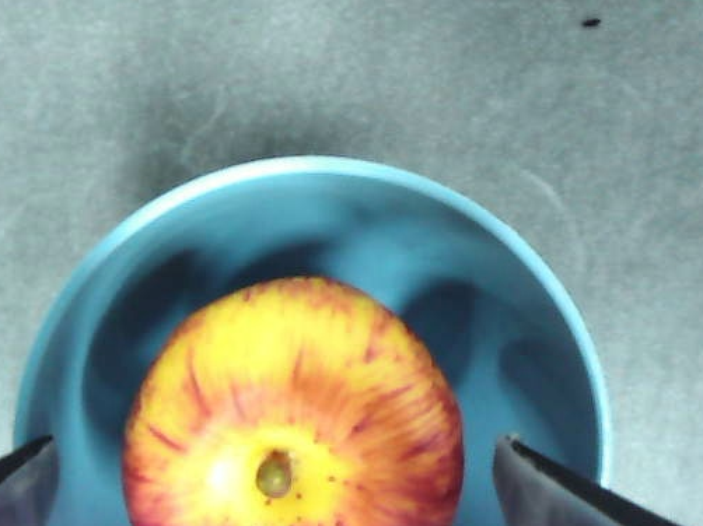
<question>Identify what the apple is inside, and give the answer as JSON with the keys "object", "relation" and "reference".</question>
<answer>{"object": "apple", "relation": "in", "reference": "blue bowl"}</answer>
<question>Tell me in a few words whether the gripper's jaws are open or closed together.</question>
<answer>open, spread apart</answer>
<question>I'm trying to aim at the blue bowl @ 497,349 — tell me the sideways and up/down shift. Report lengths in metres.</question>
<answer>right by 0.053 / up by 0.012</answer>
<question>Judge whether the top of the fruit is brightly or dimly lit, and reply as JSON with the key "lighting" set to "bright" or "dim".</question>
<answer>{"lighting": "bright"}</answer>
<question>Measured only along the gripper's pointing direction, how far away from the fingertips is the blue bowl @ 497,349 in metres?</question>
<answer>0.029</answer>
